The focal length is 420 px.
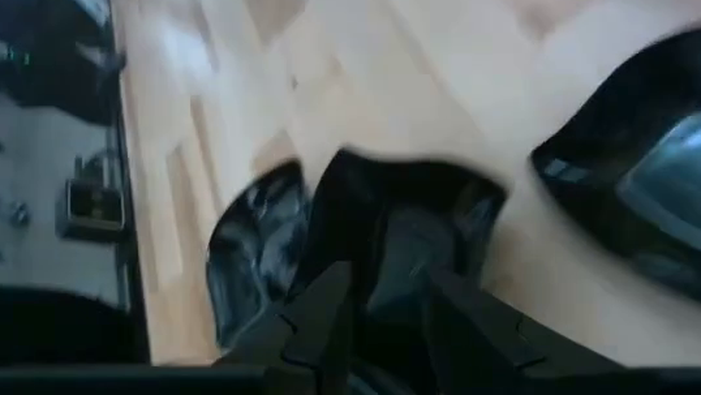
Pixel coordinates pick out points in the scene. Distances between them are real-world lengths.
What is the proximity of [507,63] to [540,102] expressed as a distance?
1.05 inches

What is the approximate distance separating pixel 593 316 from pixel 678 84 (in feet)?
0.27

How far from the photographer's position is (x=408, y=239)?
16.6 cm

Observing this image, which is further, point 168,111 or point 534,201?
point 168,111

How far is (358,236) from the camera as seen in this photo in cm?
17.9

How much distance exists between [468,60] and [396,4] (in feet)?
0.22

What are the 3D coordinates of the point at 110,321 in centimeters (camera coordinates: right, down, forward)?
(-19.6, 10.1, 34.0)

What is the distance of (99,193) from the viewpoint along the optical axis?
37.9 cm

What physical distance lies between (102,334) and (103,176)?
14.8 centimetres

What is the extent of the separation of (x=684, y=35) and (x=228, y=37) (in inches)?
11.98

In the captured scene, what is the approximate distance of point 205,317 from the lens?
27.2 cm

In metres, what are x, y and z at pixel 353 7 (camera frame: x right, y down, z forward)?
(0.002, -0.119, 0.267)

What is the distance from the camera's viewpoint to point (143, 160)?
374 millimetres

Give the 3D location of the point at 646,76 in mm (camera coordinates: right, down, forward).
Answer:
(97, -40, 140)

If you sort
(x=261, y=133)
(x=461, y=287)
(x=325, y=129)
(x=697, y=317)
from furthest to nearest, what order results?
(x=261, y=133)
(x=325, y=129)
(x=697, y=317)
(x=461, y=287)

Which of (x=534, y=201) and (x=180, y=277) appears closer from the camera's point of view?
(x=534, y=201)

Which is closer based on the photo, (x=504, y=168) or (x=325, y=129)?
(x=504, y=168)

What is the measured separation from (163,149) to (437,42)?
9.78 inches

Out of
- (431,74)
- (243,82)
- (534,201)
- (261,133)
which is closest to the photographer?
(534,201)

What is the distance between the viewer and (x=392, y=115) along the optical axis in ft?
0.75

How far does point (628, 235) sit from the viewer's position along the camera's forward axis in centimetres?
13.0

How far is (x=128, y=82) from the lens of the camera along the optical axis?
438mm

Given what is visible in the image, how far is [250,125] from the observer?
29.7cm
